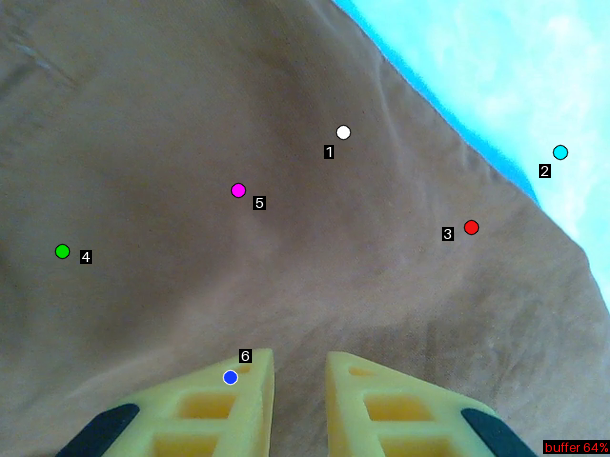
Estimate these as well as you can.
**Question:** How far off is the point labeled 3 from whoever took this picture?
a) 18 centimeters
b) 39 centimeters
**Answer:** a)

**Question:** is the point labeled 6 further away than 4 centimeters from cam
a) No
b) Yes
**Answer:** b)

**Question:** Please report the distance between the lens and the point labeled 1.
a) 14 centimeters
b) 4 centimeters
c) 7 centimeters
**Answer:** a)

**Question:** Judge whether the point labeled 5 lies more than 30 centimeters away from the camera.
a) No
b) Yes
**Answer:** a)

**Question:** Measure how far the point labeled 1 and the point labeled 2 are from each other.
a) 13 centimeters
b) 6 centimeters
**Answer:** a)

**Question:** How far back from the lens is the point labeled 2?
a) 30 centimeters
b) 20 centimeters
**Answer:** b)

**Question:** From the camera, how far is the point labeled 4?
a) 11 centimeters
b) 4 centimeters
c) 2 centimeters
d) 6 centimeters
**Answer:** a)

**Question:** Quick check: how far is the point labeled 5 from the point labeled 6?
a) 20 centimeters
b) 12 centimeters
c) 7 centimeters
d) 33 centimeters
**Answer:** c)

